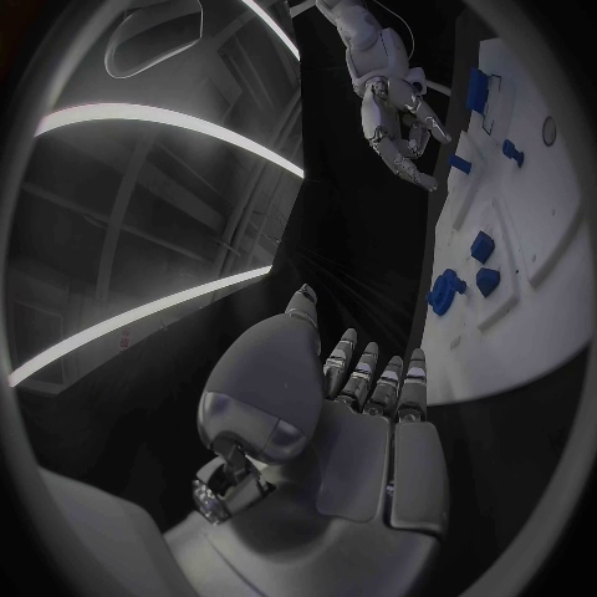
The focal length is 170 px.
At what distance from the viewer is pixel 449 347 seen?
138mm

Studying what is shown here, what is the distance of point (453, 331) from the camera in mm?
139
